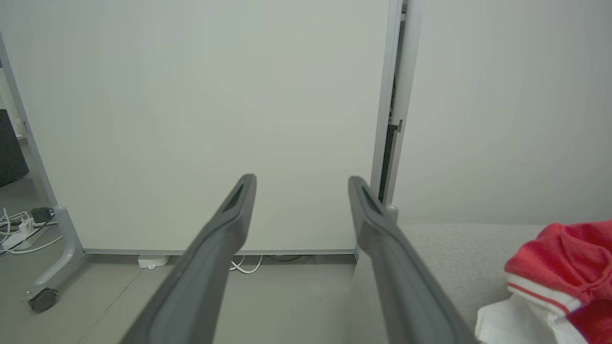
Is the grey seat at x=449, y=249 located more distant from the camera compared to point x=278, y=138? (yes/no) No.
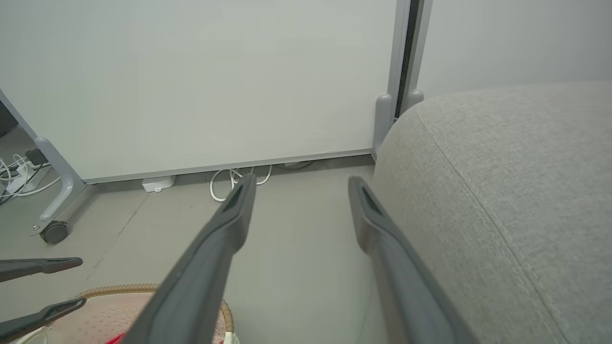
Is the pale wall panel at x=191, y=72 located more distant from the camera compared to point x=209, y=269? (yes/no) Yes.
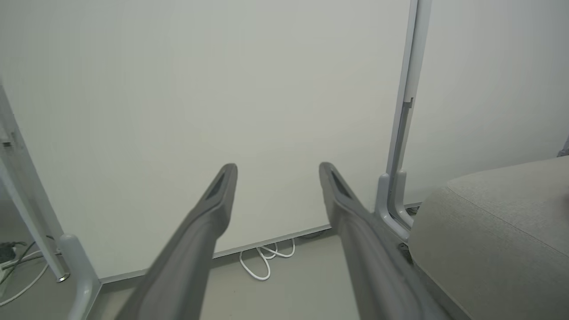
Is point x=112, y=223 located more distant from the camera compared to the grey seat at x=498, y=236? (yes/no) Yes.
